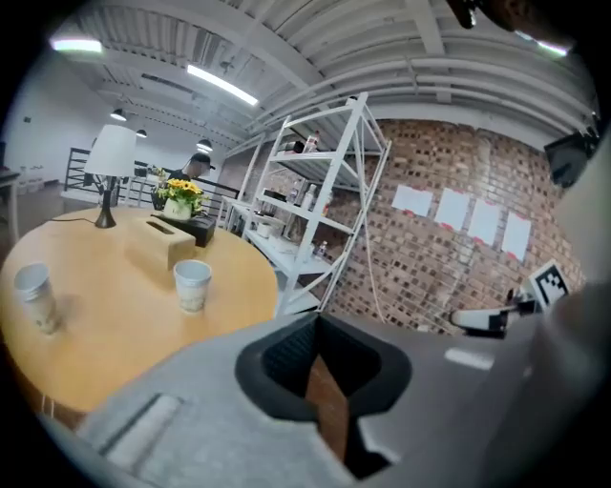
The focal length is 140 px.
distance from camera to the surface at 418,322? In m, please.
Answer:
0.828 m
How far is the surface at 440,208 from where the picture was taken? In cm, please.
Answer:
82.3 cm
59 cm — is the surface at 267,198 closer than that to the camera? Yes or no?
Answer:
no
